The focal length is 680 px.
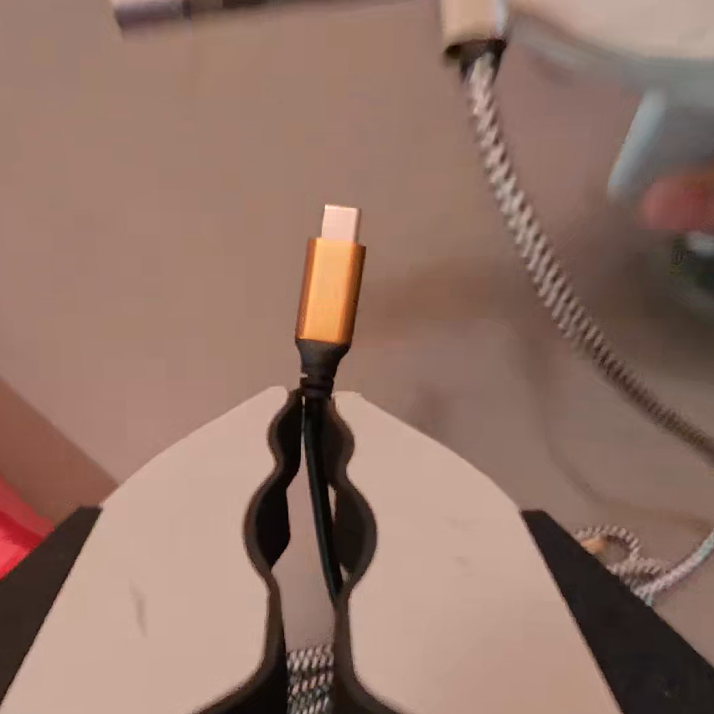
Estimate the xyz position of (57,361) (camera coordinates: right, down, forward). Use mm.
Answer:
(-103, 4, 227)

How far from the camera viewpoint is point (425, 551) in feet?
0.279

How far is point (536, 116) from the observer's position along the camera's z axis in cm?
26.5

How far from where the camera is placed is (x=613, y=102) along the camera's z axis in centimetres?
26.7

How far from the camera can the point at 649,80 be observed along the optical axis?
124 millimetres

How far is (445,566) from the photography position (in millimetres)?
83

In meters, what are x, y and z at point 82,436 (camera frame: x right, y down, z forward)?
(-0.091, 0.028, 0.217)

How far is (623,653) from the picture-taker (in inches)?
2.82

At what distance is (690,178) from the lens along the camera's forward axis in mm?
155

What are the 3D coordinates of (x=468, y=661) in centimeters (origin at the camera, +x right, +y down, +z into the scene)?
(1.2, 3.3, 6.9)

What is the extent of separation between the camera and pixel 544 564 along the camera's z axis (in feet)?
0.275

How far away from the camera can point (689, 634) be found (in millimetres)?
196
